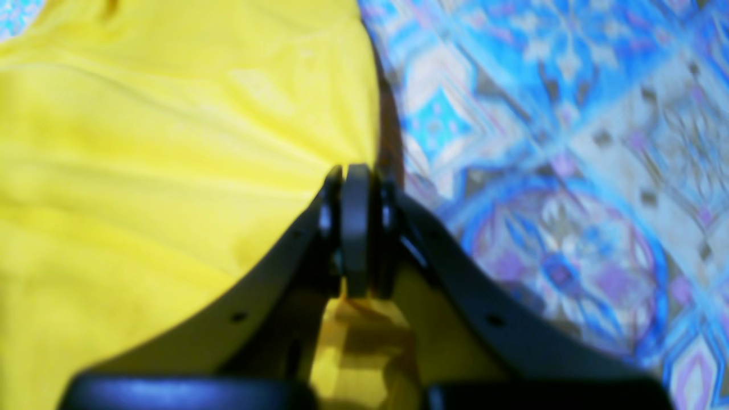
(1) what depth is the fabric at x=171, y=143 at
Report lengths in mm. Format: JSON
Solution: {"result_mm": 159}
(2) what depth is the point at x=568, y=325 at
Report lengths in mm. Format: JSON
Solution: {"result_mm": 132}
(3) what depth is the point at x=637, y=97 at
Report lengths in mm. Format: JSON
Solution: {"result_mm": 152}
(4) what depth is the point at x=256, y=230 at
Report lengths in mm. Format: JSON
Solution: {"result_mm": 144}
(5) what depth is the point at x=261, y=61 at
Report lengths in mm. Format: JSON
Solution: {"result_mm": 168}
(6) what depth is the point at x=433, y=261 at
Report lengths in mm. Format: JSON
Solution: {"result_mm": 73}
